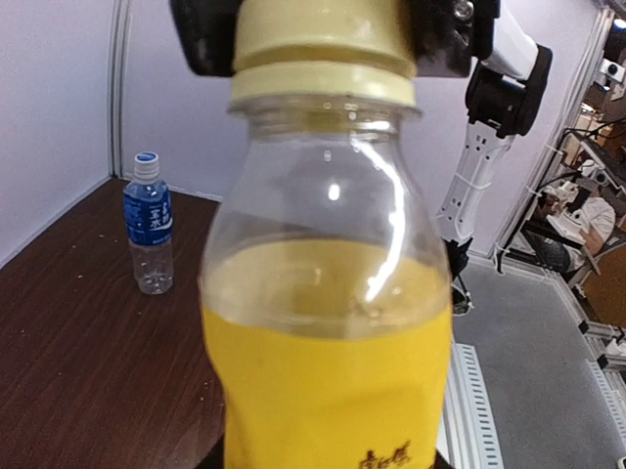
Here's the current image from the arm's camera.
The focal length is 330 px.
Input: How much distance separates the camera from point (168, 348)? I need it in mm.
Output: Close to 385 millimeters.
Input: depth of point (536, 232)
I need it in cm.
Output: The depth is 108.9 centimeters.
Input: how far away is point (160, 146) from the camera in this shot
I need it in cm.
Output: The depth is 70.3 centimeters.
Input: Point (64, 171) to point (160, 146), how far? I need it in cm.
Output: Roughly 24.3 centimeters in a straight line.
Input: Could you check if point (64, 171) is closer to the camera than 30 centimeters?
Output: no
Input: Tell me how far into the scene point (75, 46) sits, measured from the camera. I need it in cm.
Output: Point (75, 46) sits about 44.2 centimeters away.
